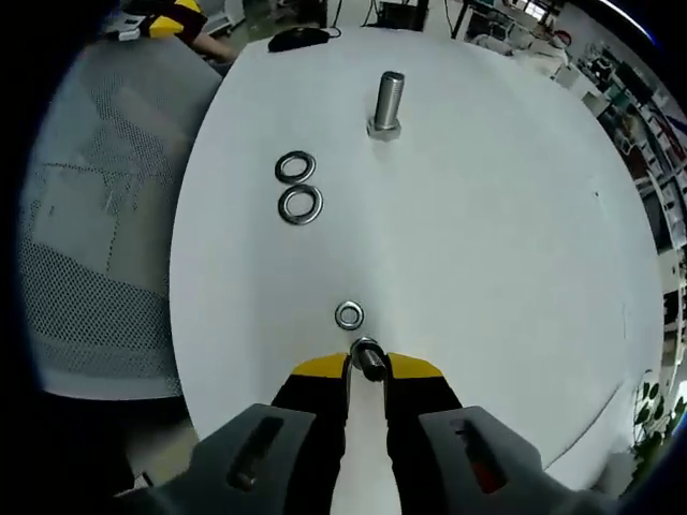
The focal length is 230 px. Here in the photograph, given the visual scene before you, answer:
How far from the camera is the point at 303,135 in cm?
19.3

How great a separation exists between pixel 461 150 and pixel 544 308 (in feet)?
0.582

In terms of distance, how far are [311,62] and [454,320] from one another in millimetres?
377

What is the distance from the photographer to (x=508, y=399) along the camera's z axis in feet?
0.434

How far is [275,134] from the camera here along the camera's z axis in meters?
0.193

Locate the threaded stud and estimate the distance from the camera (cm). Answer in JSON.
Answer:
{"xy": [389, 105], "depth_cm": 16.0}

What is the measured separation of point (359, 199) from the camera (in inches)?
6.86

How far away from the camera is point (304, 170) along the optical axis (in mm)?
180

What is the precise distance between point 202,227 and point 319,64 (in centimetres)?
27.9

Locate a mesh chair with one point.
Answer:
(97,247)

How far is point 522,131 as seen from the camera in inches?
8.94

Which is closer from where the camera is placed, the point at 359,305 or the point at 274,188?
the point at 359,305

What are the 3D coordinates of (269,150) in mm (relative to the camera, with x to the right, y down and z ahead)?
(-85, -99, 186)

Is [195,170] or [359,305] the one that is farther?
[195,170]

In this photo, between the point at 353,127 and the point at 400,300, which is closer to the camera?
the point at 400,300

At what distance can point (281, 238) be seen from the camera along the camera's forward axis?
0.531ft

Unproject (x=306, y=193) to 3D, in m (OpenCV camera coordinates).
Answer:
(-0.042, -0.049, 0.173)

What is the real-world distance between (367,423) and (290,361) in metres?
0.071

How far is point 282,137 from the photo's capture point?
7.53 inches
